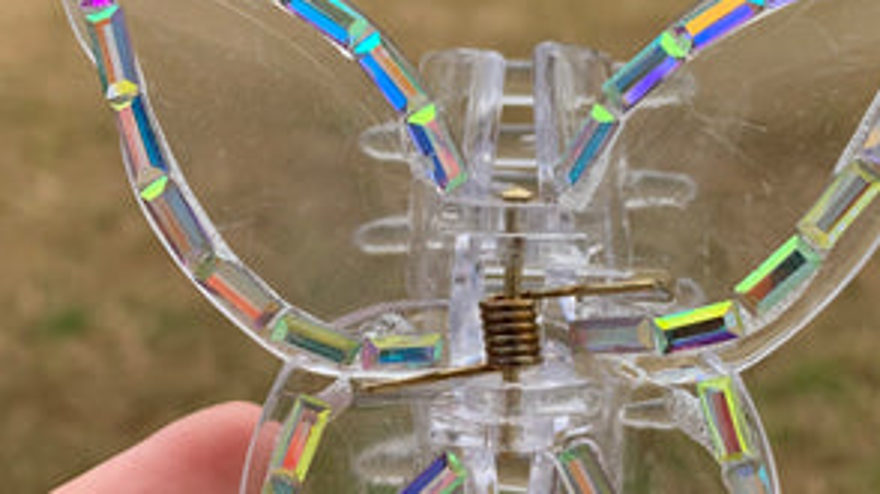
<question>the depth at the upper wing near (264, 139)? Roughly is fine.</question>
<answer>20 centimetres</answer>
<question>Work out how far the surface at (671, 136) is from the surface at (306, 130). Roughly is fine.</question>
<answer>3 centimetres</answer>
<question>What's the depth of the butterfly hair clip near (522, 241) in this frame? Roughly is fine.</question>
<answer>20 centimetres</answer>
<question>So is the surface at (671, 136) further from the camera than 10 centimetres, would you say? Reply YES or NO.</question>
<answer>YES</answer>
